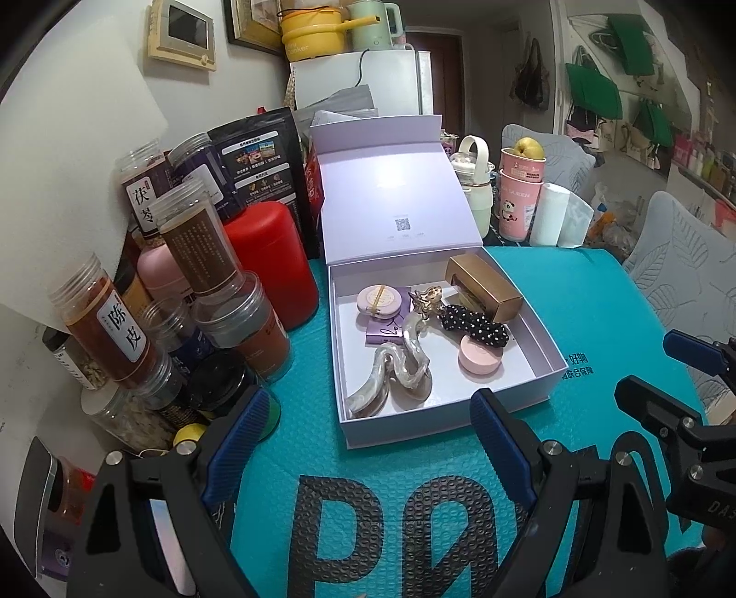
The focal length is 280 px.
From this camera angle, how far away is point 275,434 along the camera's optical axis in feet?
0.860

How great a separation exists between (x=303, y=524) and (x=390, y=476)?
9.2 cm

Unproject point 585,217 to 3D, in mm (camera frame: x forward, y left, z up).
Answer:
(383, -403, 172)

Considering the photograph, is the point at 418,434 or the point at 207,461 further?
the point at 418,434

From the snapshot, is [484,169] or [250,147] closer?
[250,147]

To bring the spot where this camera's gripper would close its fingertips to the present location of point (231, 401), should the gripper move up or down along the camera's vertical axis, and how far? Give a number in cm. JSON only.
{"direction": "down", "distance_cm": 4.3}

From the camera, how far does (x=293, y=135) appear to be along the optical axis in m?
0.349

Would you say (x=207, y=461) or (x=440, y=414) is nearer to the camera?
(x=207, y=461)

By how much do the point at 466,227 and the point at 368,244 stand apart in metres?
0.147

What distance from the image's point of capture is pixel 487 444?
9.1 cm

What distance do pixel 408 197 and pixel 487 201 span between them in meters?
0.156

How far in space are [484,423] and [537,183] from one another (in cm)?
48.0

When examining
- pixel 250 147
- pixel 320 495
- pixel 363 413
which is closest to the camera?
pixel 320 495

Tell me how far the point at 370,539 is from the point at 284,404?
0.555 ft

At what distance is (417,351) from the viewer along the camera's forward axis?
0.273 metres

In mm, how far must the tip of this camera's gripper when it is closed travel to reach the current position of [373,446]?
150

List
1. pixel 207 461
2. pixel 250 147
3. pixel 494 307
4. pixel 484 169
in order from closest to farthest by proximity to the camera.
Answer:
pixel 207 461, pixel 494 307, pixel 250 147, pixel 484 169

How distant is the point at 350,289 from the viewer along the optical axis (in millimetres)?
397

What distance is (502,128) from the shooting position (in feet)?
7.162

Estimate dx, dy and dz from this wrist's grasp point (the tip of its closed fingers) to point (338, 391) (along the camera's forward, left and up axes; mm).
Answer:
(103, 24, -33)

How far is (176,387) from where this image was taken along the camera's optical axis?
0.222 meters

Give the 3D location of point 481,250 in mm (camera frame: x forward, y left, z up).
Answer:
(372, -164, 87)

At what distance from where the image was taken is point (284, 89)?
2.897ft

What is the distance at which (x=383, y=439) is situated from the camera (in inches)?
9.49

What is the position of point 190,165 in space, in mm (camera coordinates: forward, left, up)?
(248, 204, 168)

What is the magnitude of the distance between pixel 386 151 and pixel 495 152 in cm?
285.9

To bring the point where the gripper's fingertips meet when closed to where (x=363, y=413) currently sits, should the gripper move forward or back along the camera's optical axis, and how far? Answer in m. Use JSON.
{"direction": "forward", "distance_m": 0.130}
